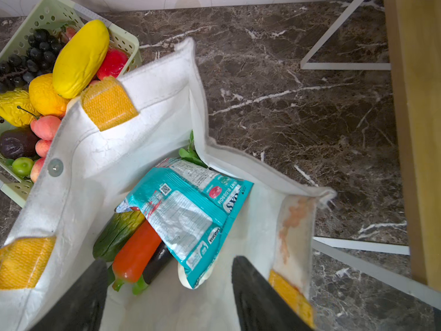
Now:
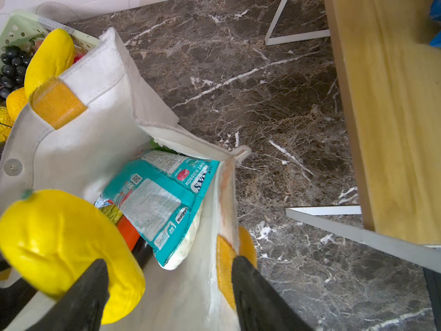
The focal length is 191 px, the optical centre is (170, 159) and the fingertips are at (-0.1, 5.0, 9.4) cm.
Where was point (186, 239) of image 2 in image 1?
[215, 260]
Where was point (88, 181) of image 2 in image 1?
[114, 185]
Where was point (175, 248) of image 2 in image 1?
[205, 270]
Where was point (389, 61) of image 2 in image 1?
out of view
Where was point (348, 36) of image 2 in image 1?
[414, 81]
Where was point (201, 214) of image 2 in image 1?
[230, 235]
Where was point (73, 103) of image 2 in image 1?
[126, 107]
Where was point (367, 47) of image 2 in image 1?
[432, 95]
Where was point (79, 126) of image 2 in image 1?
[125, 131]
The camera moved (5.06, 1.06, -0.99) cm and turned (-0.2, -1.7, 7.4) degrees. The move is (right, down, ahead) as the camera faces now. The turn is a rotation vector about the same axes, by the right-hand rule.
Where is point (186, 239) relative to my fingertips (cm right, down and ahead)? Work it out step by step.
Match in image 1: (215, 260)
Lens distortion: small
With the camera's turn undone = (215, 260) rotated by (0.2, 1.7, -7.4) degrees = (234, 253)
Disparity in x = 234 - 186 = 48 px
Pixels from centre = 234 - 170 = 64 px
Depth = (focal length * move right - pixels from centre * move ahead) / disparity = (191 * 5.06 - 64 * (-0.99)) / 48 = (966.46 - (-63.36)) / 48 = 1029.82 / 48 = 21.5 cm
Right of the camera: about 1.8 cm
Down from the camera: about 8.5 cm
From the fingertips = (right, down, depth) - fingertips = (1.8, 8.5, 21.5) - (-0.1, 5.0, 9.4) = (1.9, 3.5, 12.1) cm
Between the fingers? no
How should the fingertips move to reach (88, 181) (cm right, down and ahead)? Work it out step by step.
Match in image 1: (114, 185)
Lens distortion: small
With the camera's turn undone = (114, 185) rotated by (0.2, 1.7, -7.4) degrees = (124, 191)
Disparity in x = 124 - 88 = 36 px
Pixels from centre = 124 - 170 = -46 px
Depth = (focal length * move right - pixels from centre * move ahead) / disparity = (191 * 5.06 - (-46) * (-0.99)) / 36 = (966.46 - 45.54) / 36 = 920.92 / 36 = 25.6 cm
Right of the camera = (x - centre x) * depth / focal length = (88 - 170) * 25.6 / 191 = -11.0 cm
Down from the camera = (y - centre y) * depth / focal length = (181 - 159) * 25.6 / 191 = 2.9 cm
From the fingertips = (right, down, depth) - fingertips = (-11.0, 2.9, 25.6) - (-0.1, 5.0, 9.4) = (-10.9, -2.1, 16.2) cm
Between the fingers? no
